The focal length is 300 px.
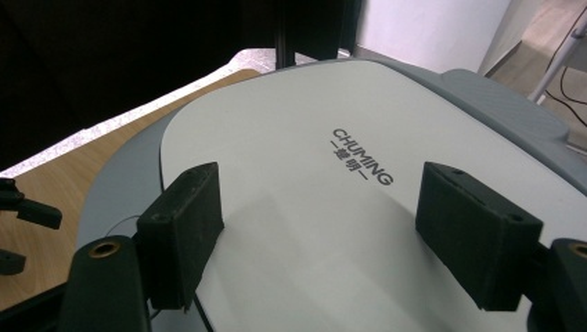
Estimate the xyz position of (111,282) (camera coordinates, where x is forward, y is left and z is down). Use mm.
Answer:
(54, 33, 21)

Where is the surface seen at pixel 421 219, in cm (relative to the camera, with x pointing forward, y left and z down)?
(9.7, -4.2, 1.7)

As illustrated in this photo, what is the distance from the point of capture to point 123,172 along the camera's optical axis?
13.3cm

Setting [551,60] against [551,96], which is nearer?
[551,96]

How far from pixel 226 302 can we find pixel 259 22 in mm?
1629

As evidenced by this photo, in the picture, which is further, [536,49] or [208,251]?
[536,49]

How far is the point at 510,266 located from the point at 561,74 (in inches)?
88.67

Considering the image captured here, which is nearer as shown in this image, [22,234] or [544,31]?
[22,234]

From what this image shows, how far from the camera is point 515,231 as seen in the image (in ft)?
0.212

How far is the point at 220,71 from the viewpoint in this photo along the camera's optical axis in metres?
1.587

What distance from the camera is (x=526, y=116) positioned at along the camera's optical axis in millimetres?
148

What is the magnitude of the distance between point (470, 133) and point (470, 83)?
3.6 cm

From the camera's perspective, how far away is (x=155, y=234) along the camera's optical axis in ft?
0.220

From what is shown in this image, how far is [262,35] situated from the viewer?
156.6 cm

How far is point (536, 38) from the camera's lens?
6.718ft

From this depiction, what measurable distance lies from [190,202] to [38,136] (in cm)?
139.5

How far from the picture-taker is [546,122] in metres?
0.144
